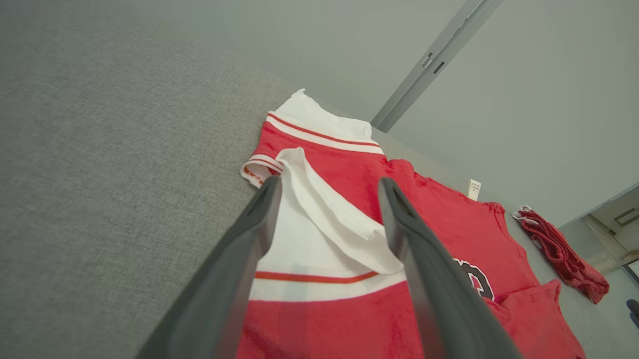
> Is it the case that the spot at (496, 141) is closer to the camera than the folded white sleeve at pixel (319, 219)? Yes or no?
No.
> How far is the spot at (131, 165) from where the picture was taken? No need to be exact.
16 centimeters.
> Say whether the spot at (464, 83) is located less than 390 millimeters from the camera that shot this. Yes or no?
No.
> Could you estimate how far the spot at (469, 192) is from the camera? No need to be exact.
43 centimeters.
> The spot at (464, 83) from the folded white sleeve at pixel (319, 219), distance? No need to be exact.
71 centimeters.
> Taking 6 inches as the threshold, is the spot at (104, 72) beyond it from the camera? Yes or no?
Yes.
